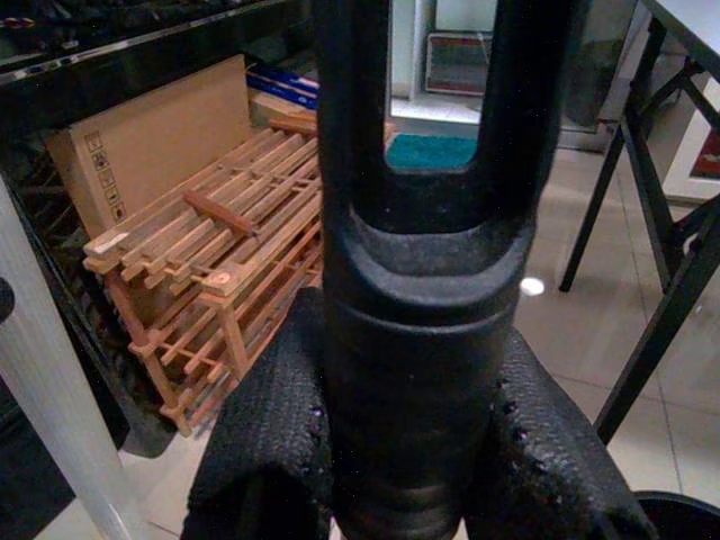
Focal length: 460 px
<question>The matte black moulded grip @ (422, 338) nearer to the lens than point (59, 227)? Yes or no?</question>
<answer>yes</answer>
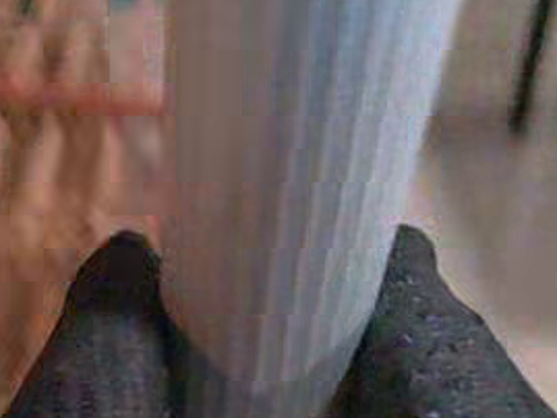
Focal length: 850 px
<question>Point (19, 147) nearer to the lens than the broom pole @ (311, 32)? Yes or no?</question>
<answer>no</answer>
